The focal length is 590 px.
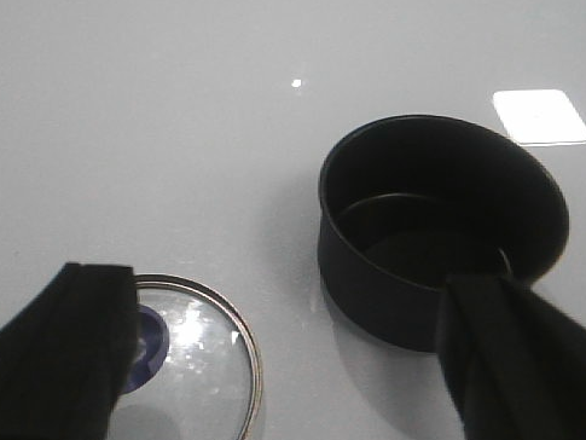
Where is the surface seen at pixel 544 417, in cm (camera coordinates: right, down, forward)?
(3.3, 2.6, 8.1)

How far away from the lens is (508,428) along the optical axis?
0.082 meters

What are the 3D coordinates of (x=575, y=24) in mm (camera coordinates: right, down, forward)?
(356, -246, 734)

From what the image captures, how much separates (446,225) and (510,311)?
0.418 meters

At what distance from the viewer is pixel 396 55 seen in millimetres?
676

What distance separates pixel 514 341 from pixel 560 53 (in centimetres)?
69.4

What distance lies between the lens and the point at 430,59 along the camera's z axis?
2.207ft

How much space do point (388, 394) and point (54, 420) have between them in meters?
0.360

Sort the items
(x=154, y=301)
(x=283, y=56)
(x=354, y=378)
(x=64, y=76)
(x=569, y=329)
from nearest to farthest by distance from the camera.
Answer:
1. (x=569, y=329)
2. (x=354, y=378)
3. (x=154, y=301)
4. (x=64, y=76)
5. (x=283, y=56)

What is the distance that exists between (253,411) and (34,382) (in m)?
0.331

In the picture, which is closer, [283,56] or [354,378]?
[354,378]

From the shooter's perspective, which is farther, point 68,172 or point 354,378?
point 68,172

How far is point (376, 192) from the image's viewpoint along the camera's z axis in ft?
1.699

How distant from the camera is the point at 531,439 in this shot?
7.8 centimetres

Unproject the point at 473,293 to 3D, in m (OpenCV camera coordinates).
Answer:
(0.030, 0.012, 0.102)

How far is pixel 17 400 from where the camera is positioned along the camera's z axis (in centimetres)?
7.6

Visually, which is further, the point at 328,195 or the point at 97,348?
the point at 328,195

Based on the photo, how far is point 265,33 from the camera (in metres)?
0.696

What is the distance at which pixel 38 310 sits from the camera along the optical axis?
0.092m

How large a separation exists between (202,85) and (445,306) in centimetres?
55.6

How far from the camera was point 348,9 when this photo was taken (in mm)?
740

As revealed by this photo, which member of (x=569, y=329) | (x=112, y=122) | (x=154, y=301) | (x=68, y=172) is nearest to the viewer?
(x=569, y=329)

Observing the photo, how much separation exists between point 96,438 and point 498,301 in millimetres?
66
